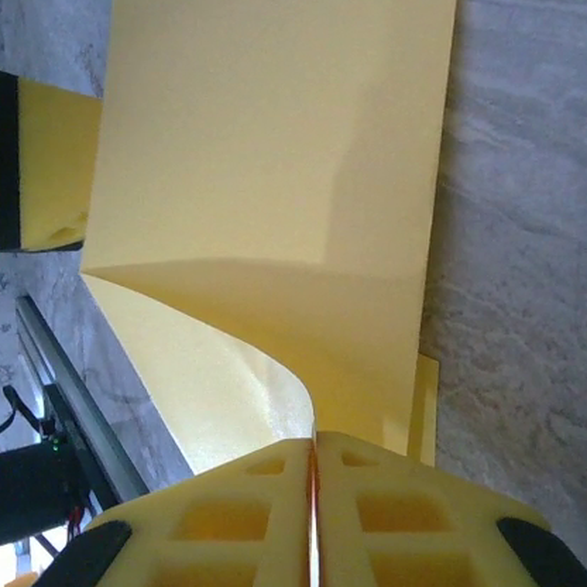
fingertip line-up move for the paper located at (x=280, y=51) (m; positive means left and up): +0.007, +0.060
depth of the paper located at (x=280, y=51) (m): 0.127
